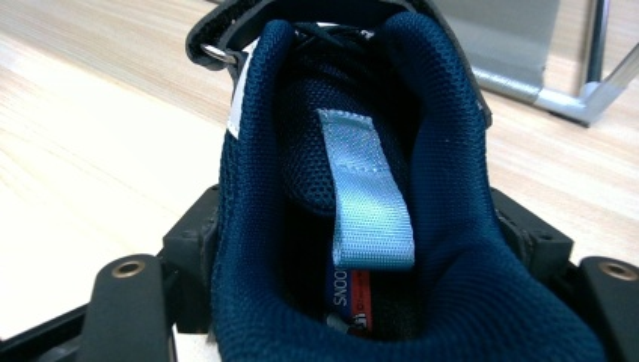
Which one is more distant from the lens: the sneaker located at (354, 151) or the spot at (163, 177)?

The spot at (163, 177) is the more distant one.

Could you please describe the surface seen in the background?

It is a light-coloured surface with a wood-grain look.

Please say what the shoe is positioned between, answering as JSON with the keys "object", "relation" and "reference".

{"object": "shoe", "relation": "between", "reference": "black gripper jaws"}

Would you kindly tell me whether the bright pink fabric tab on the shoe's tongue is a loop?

The fabric tab on the shoe's tongue is light blue rather than bright pink, and it looks like a loop.

